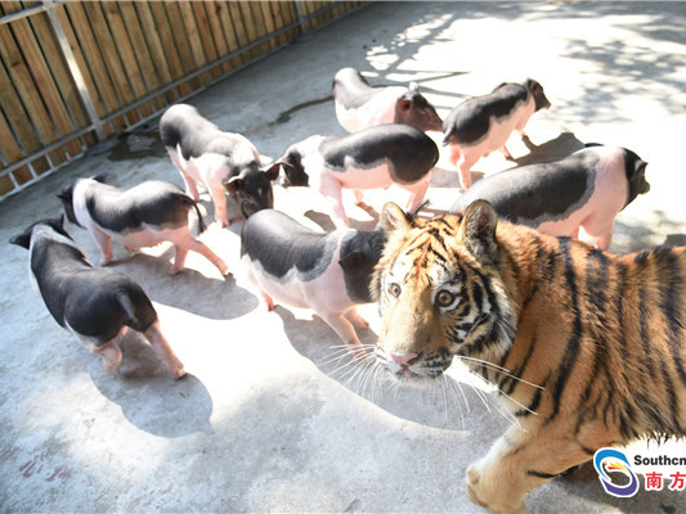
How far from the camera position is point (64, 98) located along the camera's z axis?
20.0 feet

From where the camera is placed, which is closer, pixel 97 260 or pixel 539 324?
pixel 539 324

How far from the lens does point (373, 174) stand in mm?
3854

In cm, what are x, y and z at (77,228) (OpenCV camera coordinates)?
(-229, -25, 478)

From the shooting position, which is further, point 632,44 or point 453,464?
point 632,44

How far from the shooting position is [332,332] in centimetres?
326

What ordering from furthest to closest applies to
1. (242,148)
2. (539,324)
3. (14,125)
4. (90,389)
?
(14,125), (242,148), (90,389), (539,324)

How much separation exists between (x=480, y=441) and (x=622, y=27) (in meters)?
6.14

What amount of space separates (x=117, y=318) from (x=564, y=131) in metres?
3.80

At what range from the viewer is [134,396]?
10.1ft

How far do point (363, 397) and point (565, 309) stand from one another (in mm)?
1276

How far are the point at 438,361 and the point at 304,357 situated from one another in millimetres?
1427

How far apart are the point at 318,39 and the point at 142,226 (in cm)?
569

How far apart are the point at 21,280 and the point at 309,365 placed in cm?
254

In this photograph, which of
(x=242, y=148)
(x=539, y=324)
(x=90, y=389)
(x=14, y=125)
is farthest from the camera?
(x=14, y=125)

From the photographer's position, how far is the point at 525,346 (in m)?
1.86

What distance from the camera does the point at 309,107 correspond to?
242 inches

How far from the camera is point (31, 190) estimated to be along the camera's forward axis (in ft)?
18.3

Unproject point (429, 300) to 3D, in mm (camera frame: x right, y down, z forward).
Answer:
(281, 141, 1797)

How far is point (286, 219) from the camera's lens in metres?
3.34

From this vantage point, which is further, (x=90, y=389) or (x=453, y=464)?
(x=90, y=389)

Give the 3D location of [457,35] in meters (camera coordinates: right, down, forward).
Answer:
(1.54, -2.98, 7.39)

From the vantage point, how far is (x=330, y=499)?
2.37 metres
